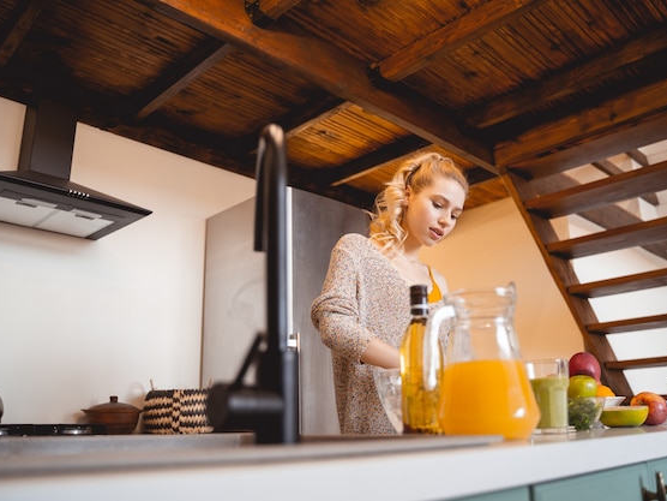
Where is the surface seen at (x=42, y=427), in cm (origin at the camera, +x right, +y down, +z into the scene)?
(-117, 71, 250)

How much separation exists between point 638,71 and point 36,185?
9.80 ft

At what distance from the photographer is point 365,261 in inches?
66.1

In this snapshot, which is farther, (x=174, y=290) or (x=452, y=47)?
(x=174, y=290)

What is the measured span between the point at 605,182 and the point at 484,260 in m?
1.73

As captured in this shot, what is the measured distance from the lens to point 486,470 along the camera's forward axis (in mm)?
596

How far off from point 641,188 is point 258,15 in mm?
2047

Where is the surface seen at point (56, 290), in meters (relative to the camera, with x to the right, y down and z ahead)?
(-1.41, 0.20, 3.17)

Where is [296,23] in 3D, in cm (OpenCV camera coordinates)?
(-16, -102, 279)

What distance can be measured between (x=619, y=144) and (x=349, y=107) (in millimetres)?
1463

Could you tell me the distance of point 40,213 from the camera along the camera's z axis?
2.90 meters

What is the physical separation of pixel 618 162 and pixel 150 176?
148 inches

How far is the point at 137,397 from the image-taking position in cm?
334

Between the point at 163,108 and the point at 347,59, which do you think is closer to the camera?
the point at 347,59

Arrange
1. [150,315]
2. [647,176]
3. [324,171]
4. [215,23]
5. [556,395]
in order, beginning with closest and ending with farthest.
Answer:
[556,395] < [215,23] < [647,176] < [150,315] < [324,171]

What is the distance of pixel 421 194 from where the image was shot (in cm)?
183

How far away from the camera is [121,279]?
11.2 feet

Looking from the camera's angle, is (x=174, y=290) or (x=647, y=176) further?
(x=174, y=290)

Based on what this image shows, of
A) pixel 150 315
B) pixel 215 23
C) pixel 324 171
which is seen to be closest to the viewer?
pixel 215 23

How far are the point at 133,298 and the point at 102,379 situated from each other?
18.4 inches

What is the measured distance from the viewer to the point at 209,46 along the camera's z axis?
9.67 feet

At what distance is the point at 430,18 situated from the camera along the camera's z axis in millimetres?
2757

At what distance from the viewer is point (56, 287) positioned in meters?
3.17
